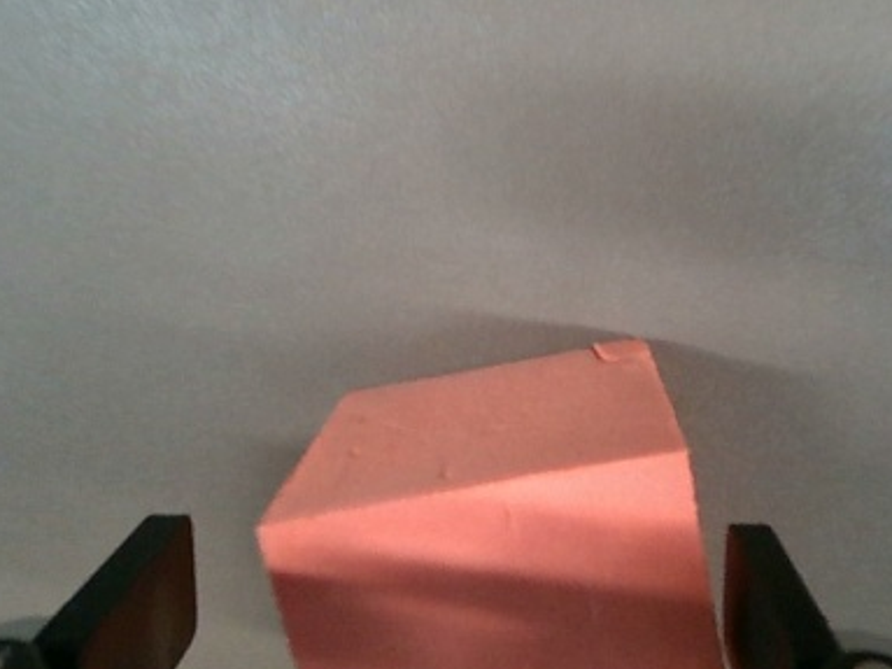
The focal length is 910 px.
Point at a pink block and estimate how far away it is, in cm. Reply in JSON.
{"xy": [480, 539], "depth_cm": 12.6}
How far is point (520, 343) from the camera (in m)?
0.182
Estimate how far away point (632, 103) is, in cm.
17.3
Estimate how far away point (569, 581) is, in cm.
12.6
